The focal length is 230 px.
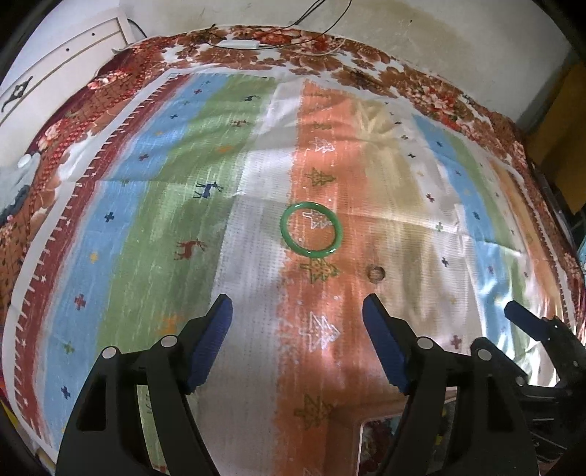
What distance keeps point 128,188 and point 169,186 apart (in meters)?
0.068

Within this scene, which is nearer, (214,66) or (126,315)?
(126,315)

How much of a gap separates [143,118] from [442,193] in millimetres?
581

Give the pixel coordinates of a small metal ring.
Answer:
[376,273]

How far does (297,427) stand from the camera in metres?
0.152

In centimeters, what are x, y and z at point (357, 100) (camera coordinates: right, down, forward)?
(14.4, -34.1, 45.1)

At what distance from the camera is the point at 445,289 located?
0.252 meters

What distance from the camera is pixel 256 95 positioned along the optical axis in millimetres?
383

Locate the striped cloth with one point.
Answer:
[154, 204]

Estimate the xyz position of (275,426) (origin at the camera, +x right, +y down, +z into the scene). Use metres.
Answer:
(-0.019, 0.163, 0.149)

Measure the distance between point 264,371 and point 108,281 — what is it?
191 mm

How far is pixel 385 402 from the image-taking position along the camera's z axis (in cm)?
17.6

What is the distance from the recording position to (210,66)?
44.6 centimetres

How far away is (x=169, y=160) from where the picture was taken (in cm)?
26.9

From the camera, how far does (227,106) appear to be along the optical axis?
0.353 m

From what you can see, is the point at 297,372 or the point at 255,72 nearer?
the point at 297,372

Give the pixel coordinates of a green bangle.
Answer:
[311,229]

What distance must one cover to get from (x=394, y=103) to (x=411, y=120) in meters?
0.078

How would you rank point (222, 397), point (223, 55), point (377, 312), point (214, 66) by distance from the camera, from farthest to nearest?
point (223, 55) → point (214, 66) → point (222, 397) → point (377, 312)

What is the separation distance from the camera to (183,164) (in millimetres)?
269
